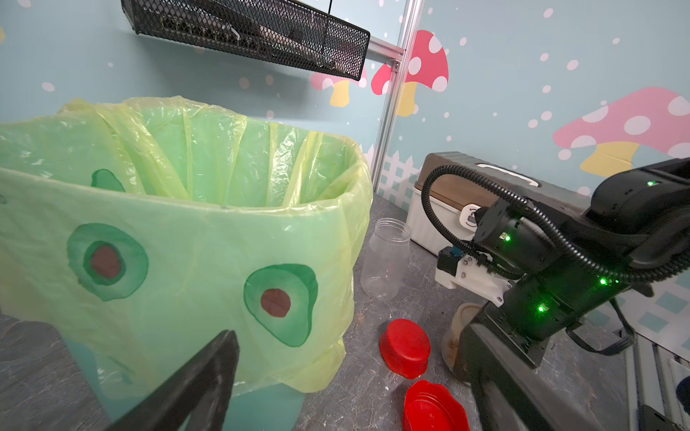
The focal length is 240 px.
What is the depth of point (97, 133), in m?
0.178
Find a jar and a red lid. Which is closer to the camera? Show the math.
Jar: pixel (386, 258), depth ≈ 39.8 cm
Red lid: pixel (403, 344), depth ≈ 33.5 cm
Compare the depths: 33.5 < 39.8
Closer: red lid
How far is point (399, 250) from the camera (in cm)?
39.0
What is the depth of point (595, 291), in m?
0.200
